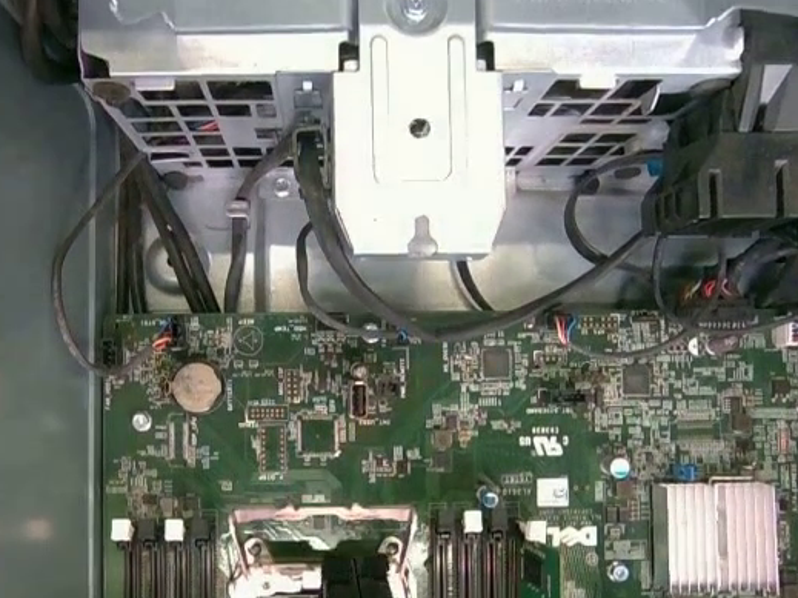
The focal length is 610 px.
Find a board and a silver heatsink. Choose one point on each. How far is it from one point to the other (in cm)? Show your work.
Board: at (497, 463), depth ≈ 25.0 cm
Silver heatsink: at (715, 529), depth ≈ 23.8 cm
Gap across the image ≈ 8.7 cm
Depth gap = 25.0 - 23.8 = 1.2 cm
Distance = √(gap across the image² + depth gap²) = √(8.7² + 1.2²) = 8.8 cm
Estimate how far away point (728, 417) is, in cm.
25.0
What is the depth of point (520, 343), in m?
0.25
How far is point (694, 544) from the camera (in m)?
0.24
